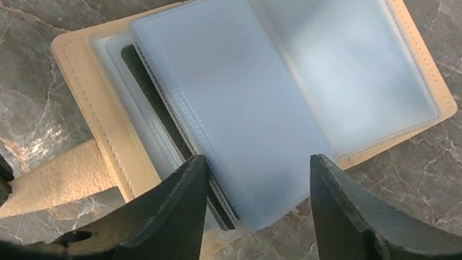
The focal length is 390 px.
Input: Would someone who claims the holder at column 85, row 76 lies right of the image centre be mistaken?
Output: Yes.
Input: Which side edge, left or right, could the holder at column 85, row 76 reach only after the longer sideways trip?
Output: Right.
Input: Which half of the picture would contain the card at column 157, row 103, left or right, after a flip that keeps the left and right edges where they are?
Output: Left.
Input: Does nudging the sleeve at column 243, row 107 on its left side, as the camera sees it, move it closer or farther, relative to the card at column 157, row 103?
Output: Farther.
